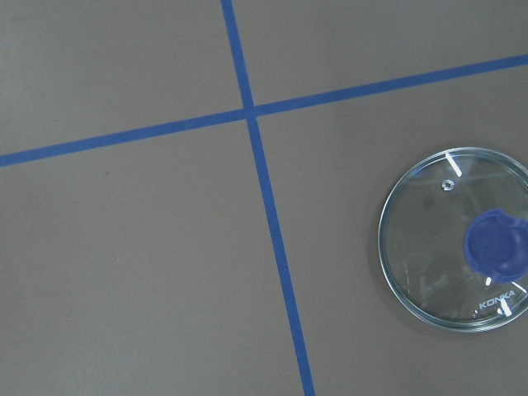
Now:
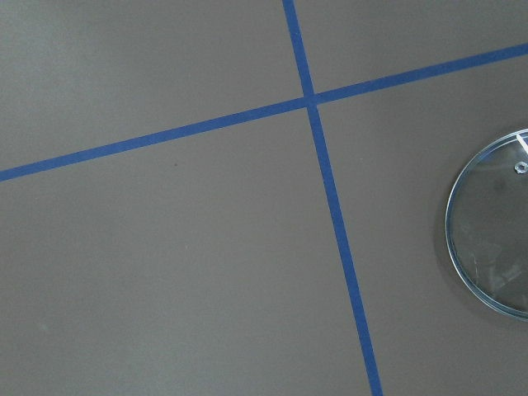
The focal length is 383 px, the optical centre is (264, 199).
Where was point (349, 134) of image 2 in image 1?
[288, 148]
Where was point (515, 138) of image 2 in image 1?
[444, 156]
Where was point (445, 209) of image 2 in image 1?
[379, 222]
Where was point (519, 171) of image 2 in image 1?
[446, 188]
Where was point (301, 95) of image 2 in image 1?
[241, 107]
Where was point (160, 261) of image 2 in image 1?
[88, 276]
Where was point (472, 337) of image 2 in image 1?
[403, 347]
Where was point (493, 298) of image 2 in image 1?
[422, 308]
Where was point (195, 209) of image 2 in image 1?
[127, 221]
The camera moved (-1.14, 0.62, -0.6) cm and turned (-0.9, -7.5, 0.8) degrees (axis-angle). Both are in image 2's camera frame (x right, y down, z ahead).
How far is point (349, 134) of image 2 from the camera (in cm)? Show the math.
In image 1: (288, 148)
Lens distortion: small
Corrected for the turn = (288, 148) rotated by (0.9, 7.5, -0.8) degrees = (338, 140)
Shift in x = 338 − 349 = -11 px
Pixels from centre = 338 − 264 = 74 px
Depth = (focal length × move right − pixels from centre × move ahead) / shift = (383 × (-1.14) − 74 × (-0.6)) / (-11) = (-436.62 − (-44.4)) / (-11) = -392.22 / (-11) = 35.7 cm
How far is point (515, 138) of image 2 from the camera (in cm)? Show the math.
In image 1: (444, 156)
Lens distortion: small
Corrected for the turn = (444, 156) rotated by (0.9, 7.5, -0.8) degrees = (509, 143)
Shift in x = 509 − 515 = -6 px, too small to triangulate
Depth by eye ≈ 34.3 cm
